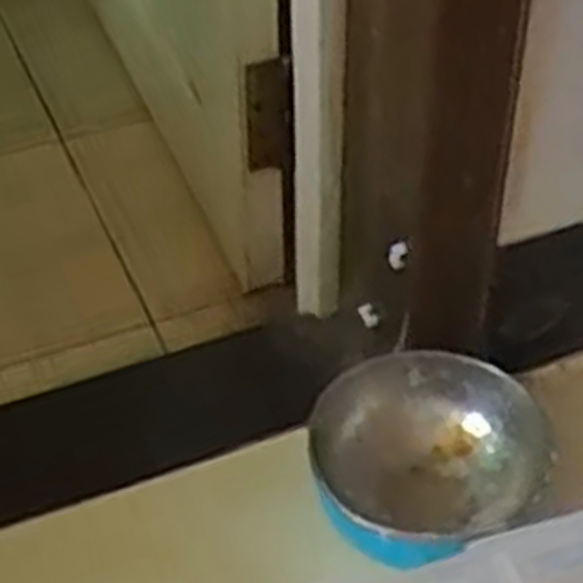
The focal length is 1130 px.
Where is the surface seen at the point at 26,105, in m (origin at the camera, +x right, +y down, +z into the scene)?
(-0.376, -0.263, 1.583)

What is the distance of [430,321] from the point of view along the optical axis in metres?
0.769

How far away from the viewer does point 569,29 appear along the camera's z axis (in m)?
0.658

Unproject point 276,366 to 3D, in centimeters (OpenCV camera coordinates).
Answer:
(-1.2, 5.7, 85.5)

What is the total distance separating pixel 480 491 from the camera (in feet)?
2.363

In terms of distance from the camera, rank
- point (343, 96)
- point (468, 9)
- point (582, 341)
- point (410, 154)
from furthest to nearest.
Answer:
point (582, 341), point (343, 96), point (410, 154), point (468, 9)

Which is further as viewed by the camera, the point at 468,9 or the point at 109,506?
the point at 109,506

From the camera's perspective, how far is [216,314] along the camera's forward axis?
2.927 feet

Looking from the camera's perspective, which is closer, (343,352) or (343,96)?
(343,96)

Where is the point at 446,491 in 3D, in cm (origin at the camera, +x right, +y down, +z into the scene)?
(9.9, 12.8, 72.8)

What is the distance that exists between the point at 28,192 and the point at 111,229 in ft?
0.268

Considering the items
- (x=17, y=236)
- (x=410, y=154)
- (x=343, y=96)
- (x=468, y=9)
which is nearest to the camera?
(x=468, y=9)

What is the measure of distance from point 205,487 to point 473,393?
0.615 feet

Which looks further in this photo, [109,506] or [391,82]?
[109,506]

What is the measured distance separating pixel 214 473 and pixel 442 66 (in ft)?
1.016

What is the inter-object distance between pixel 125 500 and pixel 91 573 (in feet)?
0.173

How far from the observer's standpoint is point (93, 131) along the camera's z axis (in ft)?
3.618

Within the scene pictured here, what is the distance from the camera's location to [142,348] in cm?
88.3

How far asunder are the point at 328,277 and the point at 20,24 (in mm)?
819

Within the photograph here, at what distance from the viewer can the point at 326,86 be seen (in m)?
0.757

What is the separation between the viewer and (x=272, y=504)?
0.748 metres

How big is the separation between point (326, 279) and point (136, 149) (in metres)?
0.329

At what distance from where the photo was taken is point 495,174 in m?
0.705
